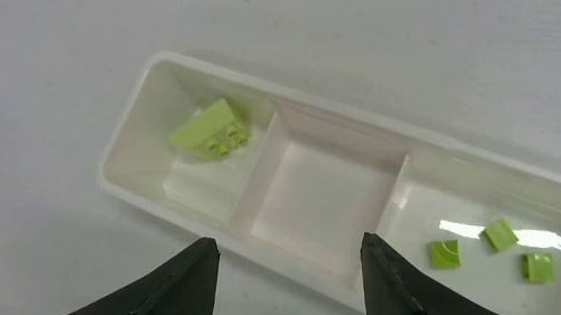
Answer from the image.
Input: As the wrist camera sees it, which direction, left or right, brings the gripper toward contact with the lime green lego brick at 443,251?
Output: right
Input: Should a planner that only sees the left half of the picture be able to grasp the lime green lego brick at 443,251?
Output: no
